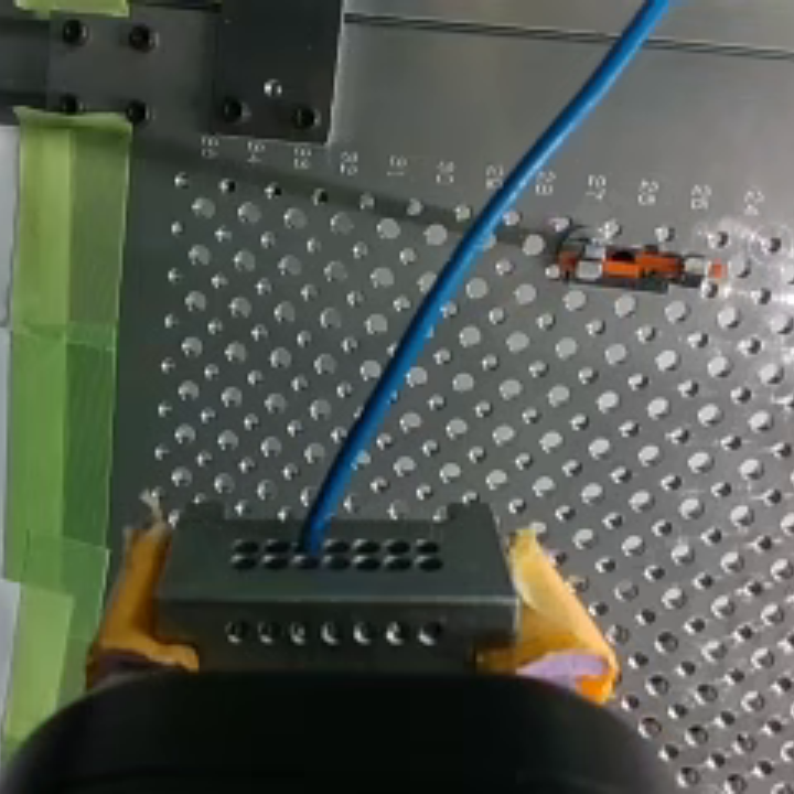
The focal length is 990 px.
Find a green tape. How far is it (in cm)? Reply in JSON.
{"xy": [64, 332], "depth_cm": 44.7}
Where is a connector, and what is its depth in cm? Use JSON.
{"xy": [640, 266], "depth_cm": 25.1}
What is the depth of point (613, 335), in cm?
40.9
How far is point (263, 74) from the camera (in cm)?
40.7
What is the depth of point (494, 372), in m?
0.42
